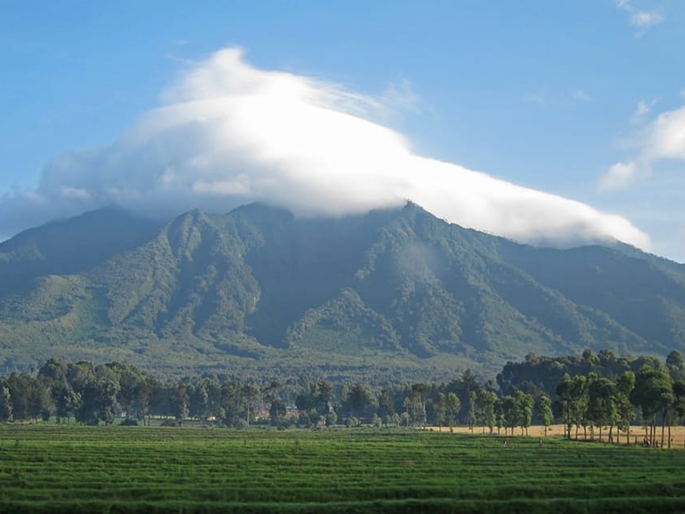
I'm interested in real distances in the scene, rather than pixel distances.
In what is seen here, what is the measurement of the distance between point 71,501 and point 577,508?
74.5 feet

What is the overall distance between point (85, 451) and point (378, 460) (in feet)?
76.2

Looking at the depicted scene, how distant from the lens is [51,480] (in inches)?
1749

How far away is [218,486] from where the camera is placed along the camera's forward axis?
42303 millimetres

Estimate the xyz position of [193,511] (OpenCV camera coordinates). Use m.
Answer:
(-6.56, 11.20, 36.70)

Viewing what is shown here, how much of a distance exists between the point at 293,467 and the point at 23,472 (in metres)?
16.3

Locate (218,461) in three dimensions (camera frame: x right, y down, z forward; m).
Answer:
(-8.58, 14.10, 57.72)

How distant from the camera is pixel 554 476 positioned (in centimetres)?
5042

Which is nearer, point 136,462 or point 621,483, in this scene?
point 621,483

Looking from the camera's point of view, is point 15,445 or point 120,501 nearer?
point 120,501

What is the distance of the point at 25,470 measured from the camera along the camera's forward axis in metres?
49.4

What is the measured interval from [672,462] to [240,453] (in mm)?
32154

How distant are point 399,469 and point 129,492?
19269mm

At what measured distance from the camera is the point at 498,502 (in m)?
38.6

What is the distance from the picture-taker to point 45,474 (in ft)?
152

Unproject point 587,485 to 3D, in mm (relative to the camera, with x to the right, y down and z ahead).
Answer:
(12699, 11838, 43767)

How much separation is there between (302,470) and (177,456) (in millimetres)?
13534

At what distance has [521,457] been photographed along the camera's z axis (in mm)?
66775

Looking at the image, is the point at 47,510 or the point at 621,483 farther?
the point at 621,483

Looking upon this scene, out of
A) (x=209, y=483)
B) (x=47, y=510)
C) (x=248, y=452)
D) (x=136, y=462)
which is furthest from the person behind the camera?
(x=248, y=452)

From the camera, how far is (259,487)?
4244 centimetres

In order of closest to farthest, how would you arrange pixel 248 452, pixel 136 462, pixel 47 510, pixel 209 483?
pixel 47 510 → pixel 209 483 → pixel 136 462 → pixel 248 452

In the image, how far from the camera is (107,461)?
56649 mm
